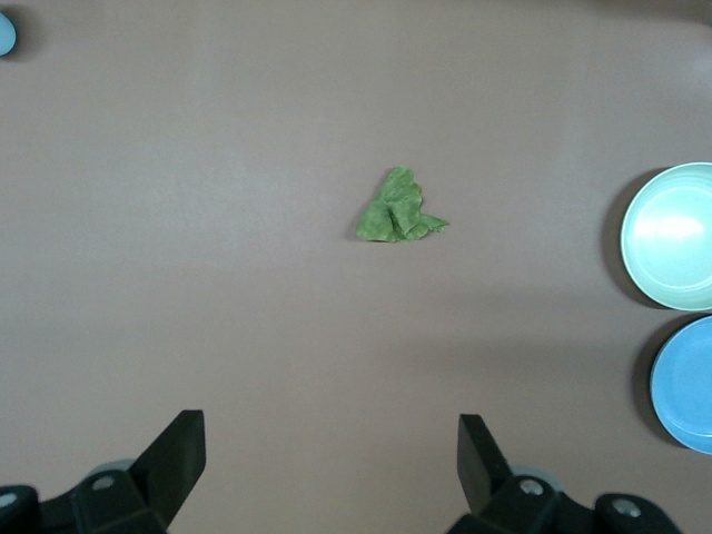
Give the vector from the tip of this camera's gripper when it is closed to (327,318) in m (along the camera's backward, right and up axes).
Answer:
(-0.440, -0.034, -0.003)

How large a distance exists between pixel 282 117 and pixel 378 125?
13.4 centimetres

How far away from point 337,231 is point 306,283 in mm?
83

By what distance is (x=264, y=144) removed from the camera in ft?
1.95

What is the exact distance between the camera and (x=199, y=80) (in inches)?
23.31

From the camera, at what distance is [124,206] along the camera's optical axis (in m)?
0.60

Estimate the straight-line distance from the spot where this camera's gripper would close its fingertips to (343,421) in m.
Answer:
0.47

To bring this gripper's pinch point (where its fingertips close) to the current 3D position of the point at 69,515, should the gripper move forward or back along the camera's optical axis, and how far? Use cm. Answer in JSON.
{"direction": "back", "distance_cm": 6.4}

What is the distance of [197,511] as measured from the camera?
620 mm

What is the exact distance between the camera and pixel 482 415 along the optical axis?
60.8 cm

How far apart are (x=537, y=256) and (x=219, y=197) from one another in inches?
17.70

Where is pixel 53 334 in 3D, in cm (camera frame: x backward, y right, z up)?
(-61.2, -43.8, -9.0)

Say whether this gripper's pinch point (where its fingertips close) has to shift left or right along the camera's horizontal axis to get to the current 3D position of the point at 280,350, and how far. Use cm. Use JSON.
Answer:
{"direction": "left", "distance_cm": 10.0}

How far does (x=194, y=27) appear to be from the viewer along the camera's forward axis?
1.932 ft

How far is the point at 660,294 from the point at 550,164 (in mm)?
230

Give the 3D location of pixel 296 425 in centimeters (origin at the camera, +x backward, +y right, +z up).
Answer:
(-61.2, -9.0, -21.9)

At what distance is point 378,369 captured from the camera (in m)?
0.61

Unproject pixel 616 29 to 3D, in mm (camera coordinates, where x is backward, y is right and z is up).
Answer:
(-580, 349, 329)

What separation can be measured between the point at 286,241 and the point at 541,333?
378 millimetres

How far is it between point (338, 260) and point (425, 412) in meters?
0.25

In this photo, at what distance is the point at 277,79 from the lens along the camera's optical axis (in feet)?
1.94

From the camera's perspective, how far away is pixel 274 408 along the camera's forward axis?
61.2 centimetres
